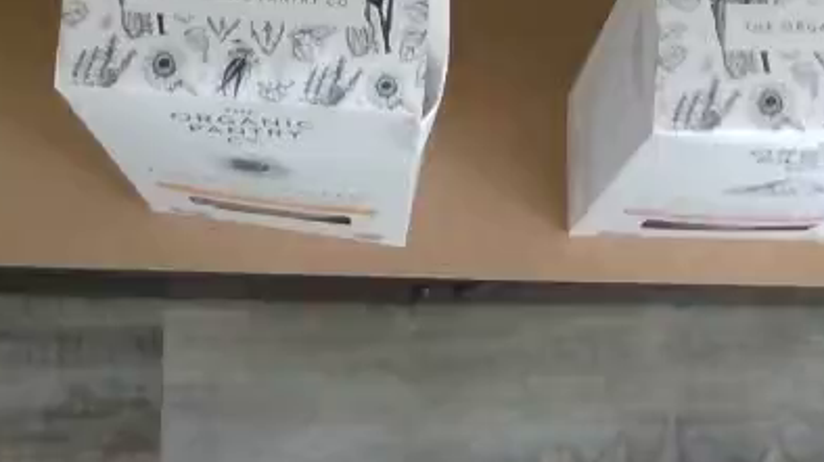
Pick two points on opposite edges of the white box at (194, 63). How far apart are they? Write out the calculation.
Actual size ~ 12.2 cm
Edge pixels: (61, 48), (441, 91)
Size in the image = sqrt((441 - 61)**2 + (91 - 48)**2) = 382 px
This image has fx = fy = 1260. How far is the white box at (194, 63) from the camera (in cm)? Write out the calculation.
Distance = focal length * actual size / size in the image = 1260 * 12.2 / 382 = 40.2 cm
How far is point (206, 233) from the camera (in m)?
0.581
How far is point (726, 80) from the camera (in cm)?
39.6
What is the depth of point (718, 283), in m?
0.578
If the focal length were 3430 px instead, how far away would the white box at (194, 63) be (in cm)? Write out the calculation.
Distance = focal length * actual size / size in the image = 3430 * 12.2 / 382 = 109.5 cm
